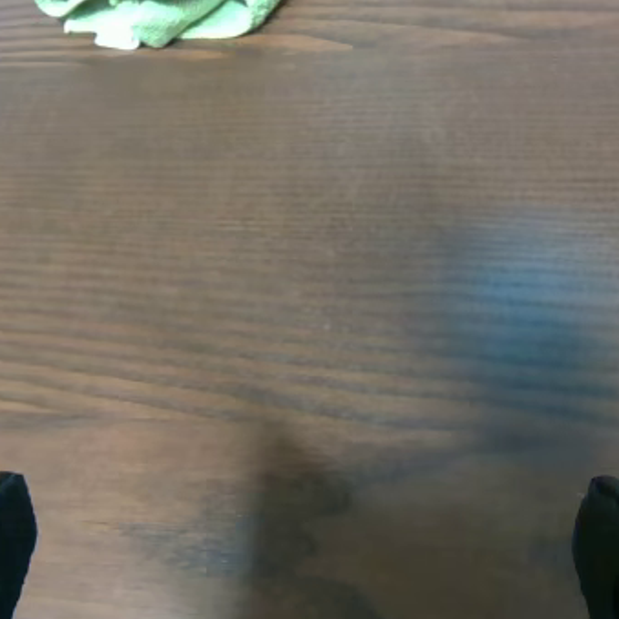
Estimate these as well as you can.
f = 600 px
How far do I need to slide sideways to line up with the cloth near x=150, y=6?
=> That's 2.8 in to the left.
How far should I advance the hand so its fingertips are level with the cloth near x=150, y=6?
=> I'd say 9.5 in.
